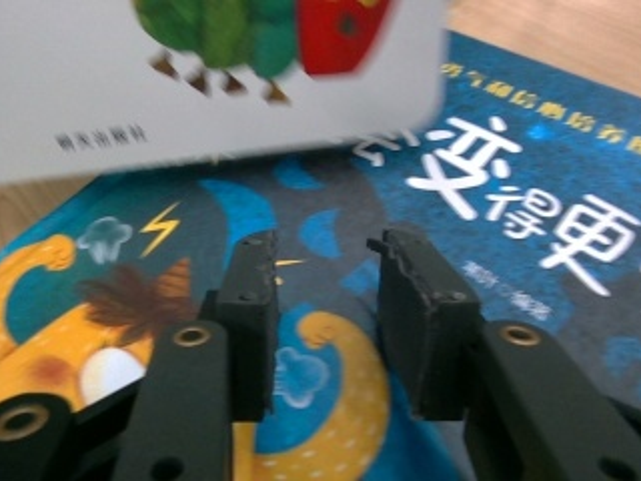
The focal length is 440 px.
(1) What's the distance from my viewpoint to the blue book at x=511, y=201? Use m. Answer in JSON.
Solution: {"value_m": 0.129}
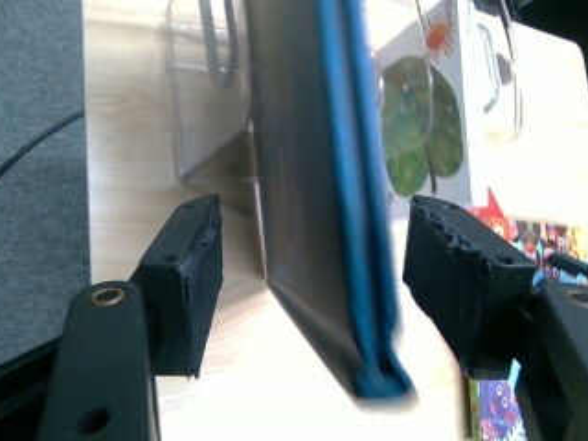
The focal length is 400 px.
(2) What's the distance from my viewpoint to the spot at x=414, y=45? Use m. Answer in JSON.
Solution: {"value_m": 0.352}
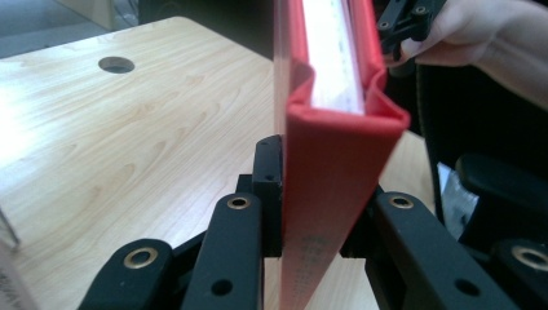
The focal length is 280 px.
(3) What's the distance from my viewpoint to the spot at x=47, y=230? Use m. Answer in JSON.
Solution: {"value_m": 0.237}
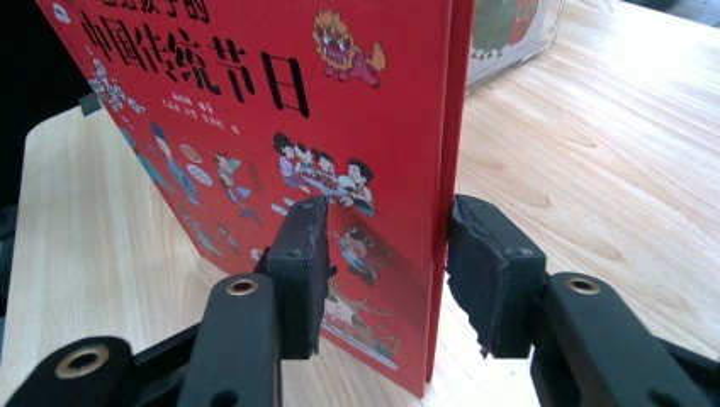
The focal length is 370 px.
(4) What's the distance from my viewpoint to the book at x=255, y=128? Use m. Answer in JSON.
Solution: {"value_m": 0.107}
